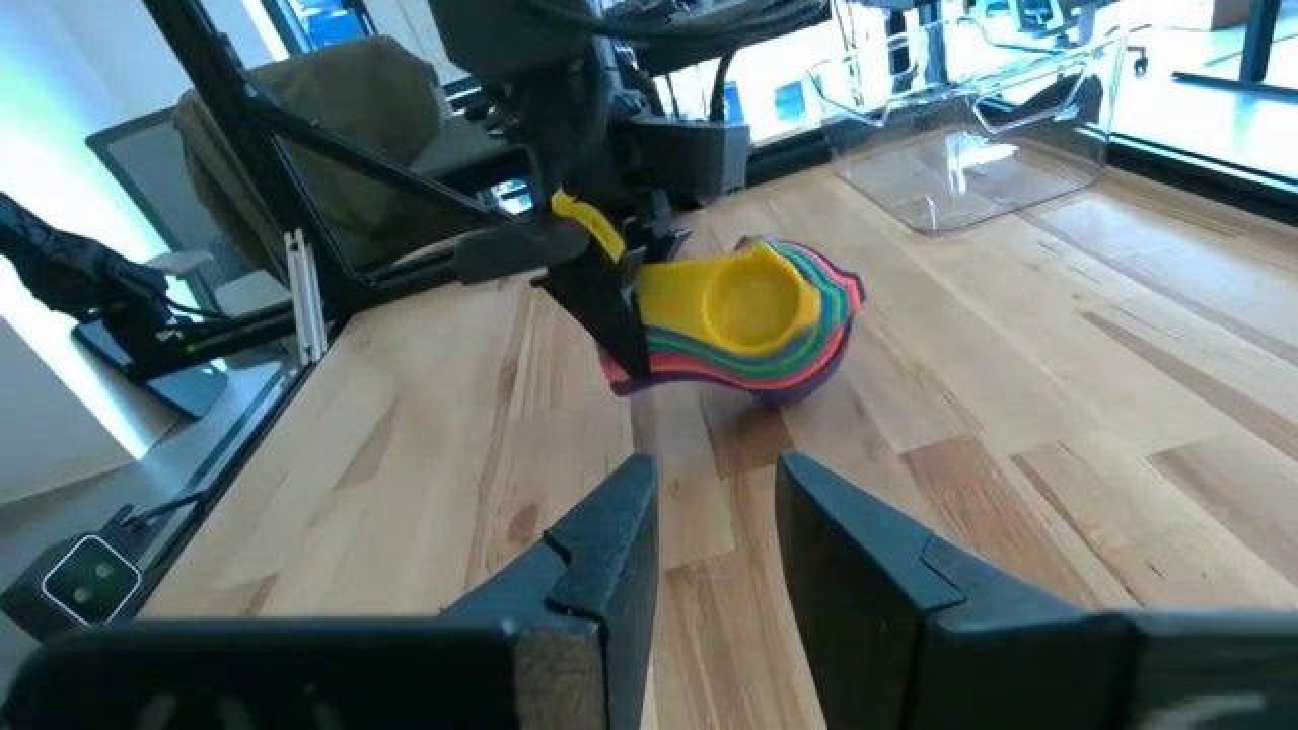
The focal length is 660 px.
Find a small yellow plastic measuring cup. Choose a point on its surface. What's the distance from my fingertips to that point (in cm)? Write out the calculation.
Where the fingertips would meet: at (725, 478), depth ~ 10.9 cm
Small yellow plastic measuring cup: at (737, 301), depth ~ 33.5 cm
Ahead = object depth - fingertip depth = 33.5 - 10.9 = 22.6 cm
Right of the fingertips ~ 2.8 cm
Down from the fingertips ~ -5.2 cm
Straight-line distance = sqrt(ahead**2 + right**2 + down**2) = sqrt(22.6**2 + 2.8**2 + (-5.2)**2) = 23.4 cm
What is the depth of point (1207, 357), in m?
0.317
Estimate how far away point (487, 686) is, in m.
0.035
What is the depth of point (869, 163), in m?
0.568
